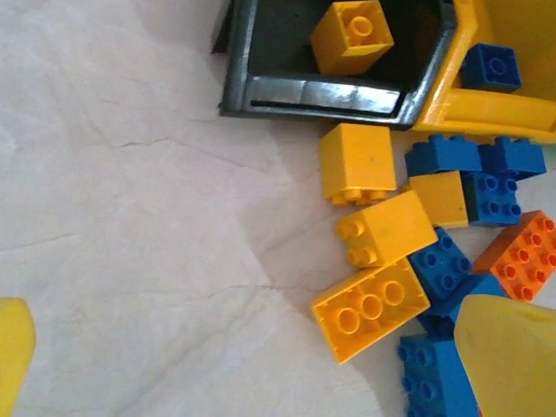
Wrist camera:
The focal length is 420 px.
(1) If the camera were level and pointing due north, would the yellow bin seen at [505, 121] be toward the west or east?
Solution: East
(2) If the left and right halves of the photo were swapped, would the blue brick seen at [490, 67] end up in the left half?
Solution: Yes
(3) Would the test x < width / 2 evaluate to true for the blue brick seen at [490, 67]?
Solution: No
(4) Is the yellow bin seen at [505, 121] less or more of a hazard to an arm working on the right side of the view than to one on the left?
Solution: More
(5) If this image were spun half a turn, would the gripper appear right of the yellow cube seen at [352, 37]?
Solution: Yes
